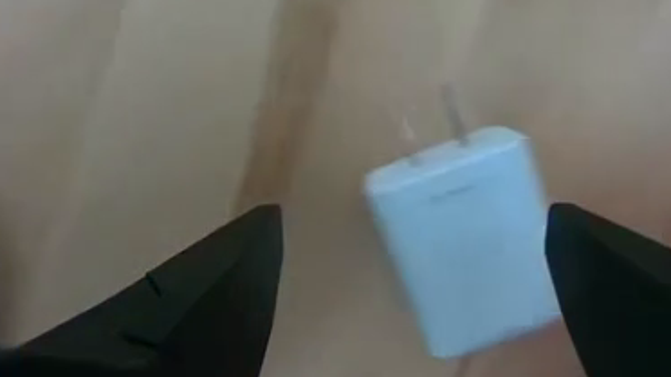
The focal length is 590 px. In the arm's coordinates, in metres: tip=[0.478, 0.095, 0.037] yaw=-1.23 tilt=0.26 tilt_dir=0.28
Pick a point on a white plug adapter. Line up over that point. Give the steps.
White plug adapter: pixel (462, 240)
Going straight down, the gripper lands at: (408, 199)
Offset right in the image ≈ 0.012 m
Offset up in the image ≈ -0.009 m
Image right, in the arm's axes = (cos(yaw), sin(yaw)) = (cos(-1.23), sin(-1.23)) = (0.334, -0.942)
Image up, in the arm's axes = (-sin(yaw), cos(yaw)) = (0.942, 0.334)
Move = offset right * image right + offset up * image up = 0.012 * (0.334, -0.942) + (-0.009) * (0.942, 0.334) = (-0.004, -0.014) m
New position = tip + move = (0.478, 0.095) + (-0.004, -0.014) = (0.474, 0.081) m
Length of the move = sqrt((-0.004)^2 + (-0.014)^2) = 0.015 m
Lined up before the move (within 0.02 m)? 0.015 < 0.02, so yes
